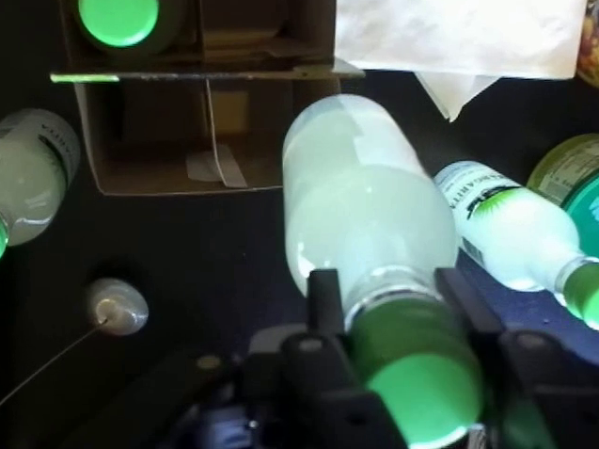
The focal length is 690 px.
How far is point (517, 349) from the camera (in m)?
0.128
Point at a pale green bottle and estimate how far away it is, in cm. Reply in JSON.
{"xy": [368, 202], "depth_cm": 17.8}
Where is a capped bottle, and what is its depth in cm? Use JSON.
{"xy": [118, 4], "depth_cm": 24.4}
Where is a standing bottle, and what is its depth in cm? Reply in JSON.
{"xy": [14, 173], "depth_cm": 29.9}
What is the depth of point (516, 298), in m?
0.478
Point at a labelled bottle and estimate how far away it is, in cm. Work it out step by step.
Pixel: (511, 233)
Edge pixels: (510, 288), (558, 205)
Size in the image = √((558 − 510)² + (288 − 205)²) = 96 px
Physical size ≈ 4.8 cm
Distance = focal length × physical size ÷ size in the image = 690 × 4.8 ÷ 96 = 34.5 cm
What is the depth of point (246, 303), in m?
0.452
